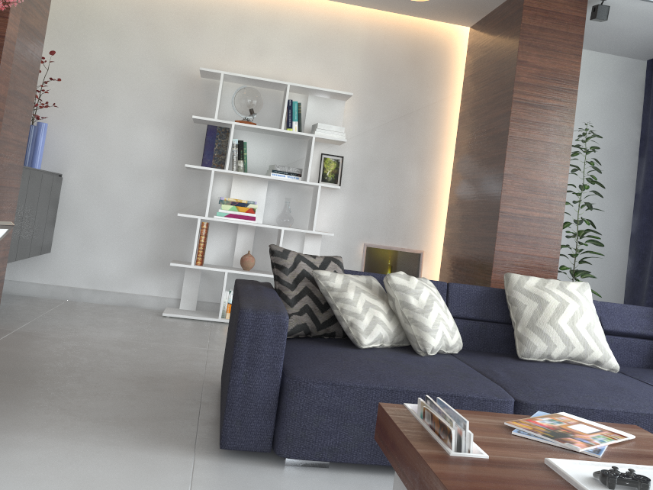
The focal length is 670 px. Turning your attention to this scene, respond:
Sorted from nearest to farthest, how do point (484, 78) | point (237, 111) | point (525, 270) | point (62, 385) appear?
point (62, 385) < point (525, 270) < point (484, 78) < point (237, 111)

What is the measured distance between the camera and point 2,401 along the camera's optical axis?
2622 mm

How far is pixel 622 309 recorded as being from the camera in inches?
138

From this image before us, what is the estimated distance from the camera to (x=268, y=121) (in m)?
5.25

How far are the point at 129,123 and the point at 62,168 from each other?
59 cm

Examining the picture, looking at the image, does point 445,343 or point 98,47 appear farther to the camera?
point 98,47

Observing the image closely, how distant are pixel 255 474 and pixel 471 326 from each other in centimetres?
145

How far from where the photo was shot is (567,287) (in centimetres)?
328

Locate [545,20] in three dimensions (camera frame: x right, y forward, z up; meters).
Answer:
(1.46, 4.33, 1.49)

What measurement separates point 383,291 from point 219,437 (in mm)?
994

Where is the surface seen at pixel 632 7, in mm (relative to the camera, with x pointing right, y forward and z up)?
(2088, 4406, 1617)

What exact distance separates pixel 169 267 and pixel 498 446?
389 cm

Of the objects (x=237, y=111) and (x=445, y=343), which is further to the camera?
(x=237, y=111)

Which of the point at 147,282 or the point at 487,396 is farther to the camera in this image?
the point at 147,282

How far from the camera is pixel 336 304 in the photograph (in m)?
2.88

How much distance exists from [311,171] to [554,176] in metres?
1.88

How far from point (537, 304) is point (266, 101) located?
2.89 m

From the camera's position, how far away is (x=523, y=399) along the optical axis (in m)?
2.45

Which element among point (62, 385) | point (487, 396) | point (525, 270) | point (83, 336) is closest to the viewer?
point (487, 396)

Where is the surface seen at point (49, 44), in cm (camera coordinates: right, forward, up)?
(-207, 498, 149)

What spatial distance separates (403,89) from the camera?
5396mm

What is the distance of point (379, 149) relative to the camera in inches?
212

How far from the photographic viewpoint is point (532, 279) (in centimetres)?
330
